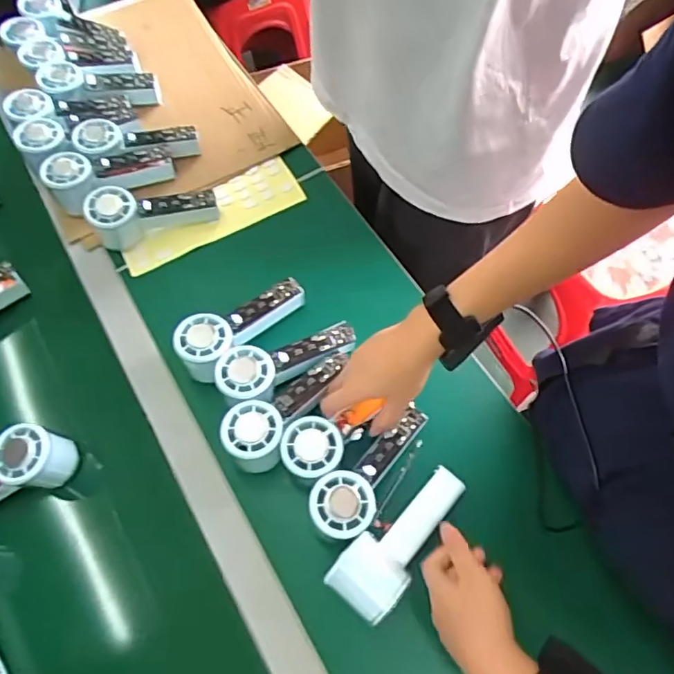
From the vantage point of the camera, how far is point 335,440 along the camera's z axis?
0.49 m

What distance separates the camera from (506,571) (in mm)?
492

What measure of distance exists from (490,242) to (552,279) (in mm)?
290

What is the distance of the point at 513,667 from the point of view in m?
0.34

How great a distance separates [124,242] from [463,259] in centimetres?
43.0

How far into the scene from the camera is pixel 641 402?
0.37 meters

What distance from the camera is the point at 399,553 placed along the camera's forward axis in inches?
18.45

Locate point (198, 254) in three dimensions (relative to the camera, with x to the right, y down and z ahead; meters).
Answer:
(-0.167, -0.100, 0.645)

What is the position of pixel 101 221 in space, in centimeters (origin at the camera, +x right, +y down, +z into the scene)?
(-26.3, -12.9, 59.3)

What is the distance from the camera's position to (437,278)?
0.74 meters

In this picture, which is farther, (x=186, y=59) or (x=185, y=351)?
(x=186, y=59)

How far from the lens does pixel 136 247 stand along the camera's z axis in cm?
63.5

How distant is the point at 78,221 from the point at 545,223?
0.54m

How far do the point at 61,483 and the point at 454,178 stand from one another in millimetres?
521

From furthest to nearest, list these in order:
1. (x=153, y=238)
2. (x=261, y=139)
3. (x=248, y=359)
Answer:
1. (x=261, y=139)
2. (x=153, y=238)
3. (x=248, y=359)

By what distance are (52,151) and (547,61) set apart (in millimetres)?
563

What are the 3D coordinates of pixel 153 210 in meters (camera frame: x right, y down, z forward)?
(-0.213, -0.147, 0.618)

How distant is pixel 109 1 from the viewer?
809 mm

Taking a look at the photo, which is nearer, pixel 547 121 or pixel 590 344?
pixel 590 344

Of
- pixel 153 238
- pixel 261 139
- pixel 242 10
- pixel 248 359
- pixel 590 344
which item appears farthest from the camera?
pixel 242 10

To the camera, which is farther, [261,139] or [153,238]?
[261,139]

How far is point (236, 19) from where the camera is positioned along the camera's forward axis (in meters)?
1.27

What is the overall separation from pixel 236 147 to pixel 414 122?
250mm
